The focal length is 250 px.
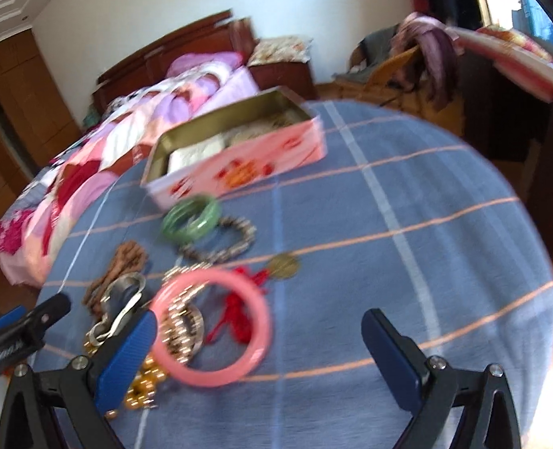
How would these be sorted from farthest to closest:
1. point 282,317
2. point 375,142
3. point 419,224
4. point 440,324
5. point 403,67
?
point 403,67 → point 375,142 → point 419,224 → point 282,317 → point 440,324

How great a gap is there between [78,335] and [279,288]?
0.203 meters

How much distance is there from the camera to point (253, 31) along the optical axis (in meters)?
1.701

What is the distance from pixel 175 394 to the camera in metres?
0.119

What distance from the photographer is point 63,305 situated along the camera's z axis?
130mm

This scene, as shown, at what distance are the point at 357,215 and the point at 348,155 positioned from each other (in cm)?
9.2

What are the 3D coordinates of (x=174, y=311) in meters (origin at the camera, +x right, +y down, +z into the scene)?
(-0.067, 0.057, 0.146)

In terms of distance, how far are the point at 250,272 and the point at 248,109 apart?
0.266 m

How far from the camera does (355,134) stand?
0.906 feet

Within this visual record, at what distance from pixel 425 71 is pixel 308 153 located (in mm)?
1019

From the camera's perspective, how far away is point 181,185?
237 mm

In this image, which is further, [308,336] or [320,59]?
[320,59]

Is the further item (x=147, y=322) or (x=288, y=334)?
(x=288, y=334)

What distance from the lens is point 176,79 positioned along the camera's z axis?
1.574 metres

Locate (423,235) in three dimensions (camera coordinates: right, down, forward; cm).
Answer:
(11.1, 0.6, 16.1)

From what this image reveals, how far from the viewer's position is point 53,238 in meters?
0.539

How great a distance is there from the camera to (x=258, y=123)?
351mm
